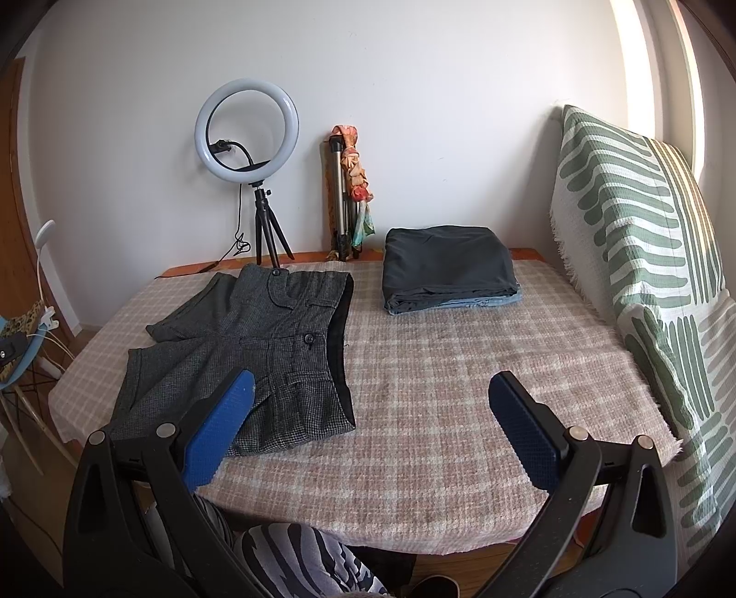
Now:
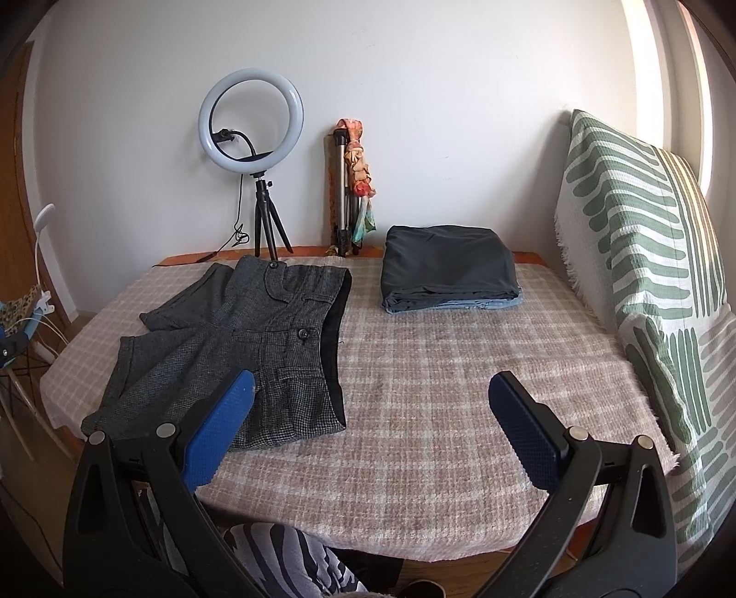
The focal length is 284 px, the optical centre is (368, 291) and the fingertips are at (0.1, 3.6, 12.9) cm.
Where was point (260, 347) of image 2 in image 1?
[267, 354]
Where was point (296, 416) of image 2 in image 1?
[307, 419]
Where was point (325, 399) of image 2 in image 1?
[334, 401]
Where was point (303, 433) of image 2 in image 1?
[314, 435]
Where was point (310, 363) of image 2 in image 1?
[318, 367]
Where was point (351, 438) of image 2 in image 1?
[361, 437]
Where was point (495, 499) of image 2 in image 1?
[502, 490]
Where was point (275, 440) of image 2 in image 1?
[288, 443]
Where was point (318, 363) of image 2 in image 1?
[325, 366]
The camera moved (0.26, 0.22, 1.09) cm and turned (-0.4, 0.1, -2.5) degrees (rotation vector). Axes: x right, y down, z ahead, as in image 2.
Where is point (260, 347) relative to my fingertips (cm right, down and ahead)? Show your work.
Same point in image 1: (267, 354)
Lens distortion: small
Without the rotation = (267, 354) rotated by (0.4, -0.1, 2.5) degrees = (264, 347)
Parallax in x = 264 - 260 = 4 px, too small to triangulate
Depth by eye: about 33.5 cm
Right of the camera: about -13.8 cm
Down from the camera: about 7.1 cm
From the fingertips = (right, down, depth) - fingertips = (-13.8, 7.1, 33.5) - (0.1, 3.6, 12.9) = (-13.9, 3.5, 20.6) cm
Would closing now pinch that exact spot? no
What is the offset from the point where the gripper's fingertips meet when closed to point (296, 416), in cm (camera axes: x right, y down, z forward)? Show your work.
Same point in image 1: (307, 419)
Lens distortion: small
Without the rotation = (307, 419) rotated by (0.4, -0.1, 2.5) degrees = (301, 414)
Parallax in x = 301 - 296 = 5 px, too small to triangulate
Depth by eye: about 24.2 cm
Right of the camera: about -6.8 cm
Down from the camera: about 11.8 cm
From the fingertips = (right, down, depth) - fingertips = (-6.8, 11.8, 24.2) - (0.1, 3.6, 12.9) = (-6.9, 8.2, 11.3) cm
Would closing now pinch that exact spot? no
